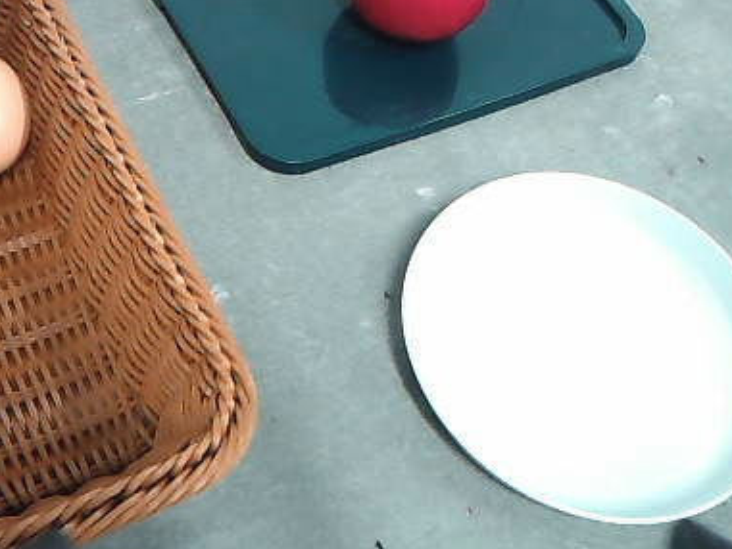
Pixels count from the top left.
Prompt: Estimate depth: the spot at 600,189. [meters] Number only.
Response: 0.462

Prompt: From where this photo was taken, how far away is the spot at 692,484 (meters)? Number only.
Response: 0.384

Prompt: How far away from the viewer does the spot at 12,486 sit (meters)? Number only.
Response: 0.333

Prompt: Say the depth of the spot at 510,254. [meters] Number only.
Response: 0.444

Prompt: Quick one: the spot at 208,62 or the spot at 127,486, which is farther out from the camera?
Response: spot at 208,62

